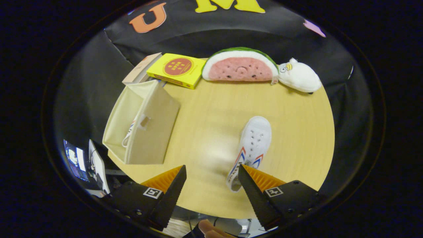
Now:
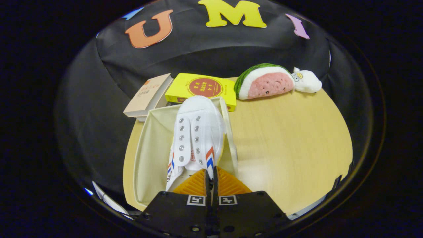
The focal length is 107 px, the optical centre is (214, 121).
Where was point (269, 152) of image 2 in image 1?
[299, 160]
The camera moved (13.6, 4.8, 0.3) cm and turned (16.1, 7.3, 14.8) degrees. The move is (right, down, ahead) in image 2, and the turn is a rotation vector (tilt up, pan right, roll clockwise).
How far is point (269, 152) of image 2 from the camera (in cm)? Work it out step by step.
Same point in image 1: (299, 160)
Lens distortion: too large to triangulate
Depth ~ 21.9 cm
